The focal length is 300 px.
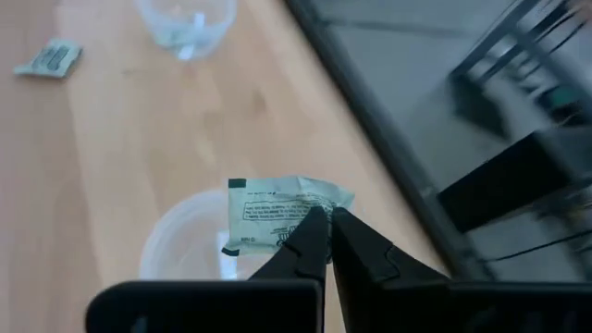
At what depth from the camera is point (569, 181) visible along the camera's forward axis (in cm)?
106.2

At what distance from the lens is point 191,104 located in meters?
0.32

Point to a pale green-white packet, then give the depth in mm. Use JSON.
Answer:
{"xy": [278, 208], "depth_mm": 109}

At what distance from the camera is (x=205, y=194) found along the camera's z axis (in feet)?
0.89

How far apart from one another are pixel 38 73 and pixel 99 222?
0.517ft

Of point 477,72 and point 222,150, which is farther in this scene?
point 477,72

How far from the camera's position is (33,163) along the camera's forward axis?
0.756 ft

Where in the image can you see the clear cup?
[199, 244]

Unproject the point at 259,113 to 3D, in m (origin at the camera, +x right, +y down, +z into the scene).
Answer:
(-0.042, -0.065, 0.349)

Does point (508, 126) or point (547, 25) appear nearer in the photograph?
point (547, 25)

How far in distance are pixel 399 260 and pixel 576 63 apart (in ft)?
7.86

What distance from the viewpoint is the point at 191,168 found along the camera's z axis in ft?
0.92

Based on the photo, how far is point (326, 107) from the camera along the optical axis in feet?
1.31

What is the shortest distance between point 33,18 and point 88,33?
0.154 ft

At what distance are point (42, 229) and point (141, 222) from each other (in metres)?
0.06

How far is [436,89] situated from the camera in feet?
7.13

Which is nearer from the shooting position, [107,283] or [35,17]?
[107,283]

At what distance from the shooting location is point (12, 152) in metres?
0.23

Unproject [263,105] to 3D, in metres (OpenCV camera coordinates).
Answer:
(-0.039, -0.076, 0.358)
